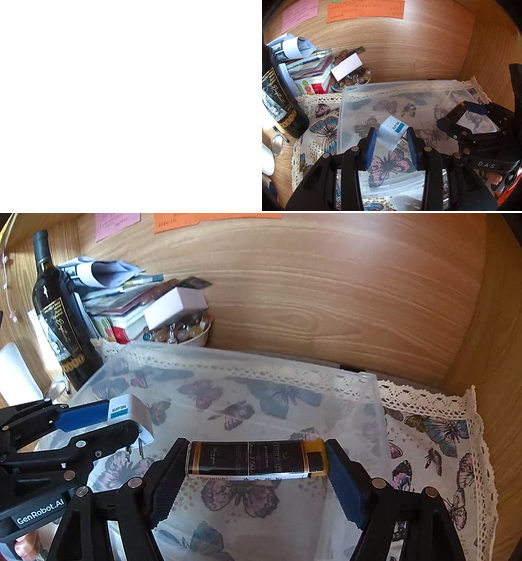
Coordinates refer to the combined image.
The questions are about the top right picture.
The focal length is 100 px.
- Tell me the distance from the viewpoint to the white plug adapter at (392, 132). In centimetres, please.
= 10.8
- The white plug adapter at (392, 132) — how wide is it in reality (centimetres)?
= 2.7
